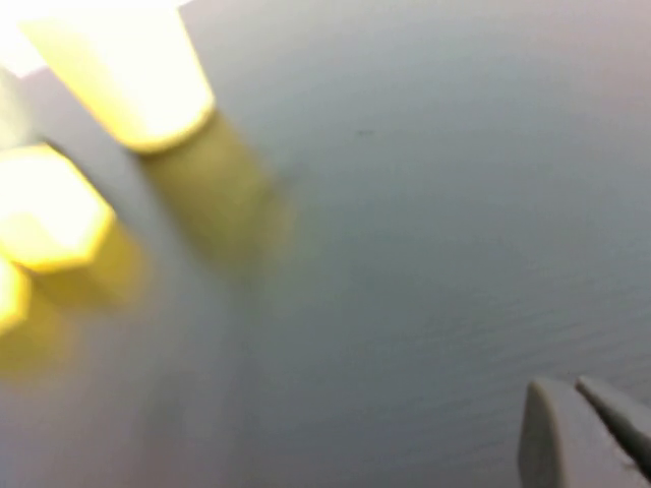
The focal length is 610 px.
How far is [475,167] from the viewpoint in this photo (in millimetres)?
224

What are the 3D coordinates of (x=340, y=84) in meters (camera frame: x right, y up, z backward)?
(0.012, 0.084, -0.312)

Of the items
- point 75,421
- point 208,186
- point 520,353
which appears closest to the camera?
point 520,353

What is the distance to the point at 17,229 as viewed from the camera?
0.924 ft

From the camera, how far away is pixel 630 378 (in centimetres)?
14.9

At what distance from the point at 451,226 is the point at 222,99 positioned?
0.198m

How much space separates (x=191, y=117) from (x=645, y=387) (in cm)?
26.2

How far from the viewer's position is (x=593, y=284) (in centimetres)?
17.0

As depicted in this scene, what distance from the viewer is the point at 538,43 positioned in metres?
0.263

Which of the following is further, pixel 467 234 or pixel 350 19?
pixel 350 19

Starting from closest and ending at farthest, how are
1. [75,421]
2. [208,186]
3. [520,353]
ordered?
[520,353]
[75,421]
[208,186]

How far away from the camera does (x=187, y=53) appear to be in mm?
325

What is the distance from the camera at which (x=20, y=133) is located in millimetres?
395

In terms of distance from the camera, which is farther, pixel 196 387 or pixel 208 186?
pixel 208 186

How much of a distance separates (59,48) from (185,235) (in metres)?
0.112

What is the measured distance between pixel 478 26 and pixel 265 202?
0.438 ft

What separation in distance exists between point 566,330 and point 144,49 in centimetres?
23.7

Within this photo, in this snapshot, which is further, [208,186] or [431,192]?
[208,186]

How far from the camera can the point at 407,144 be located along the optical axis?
0.250m

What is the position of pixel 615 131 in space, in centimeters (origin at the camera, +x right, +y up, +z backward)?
(10.0, 4.0, -20.7)

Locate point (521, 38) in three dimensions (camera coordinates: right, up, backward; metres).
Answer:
(0.089, 0.093, -0.271)

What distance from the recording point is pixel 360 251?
0.218 m

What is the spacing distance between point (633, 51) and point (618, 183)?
0.242ft
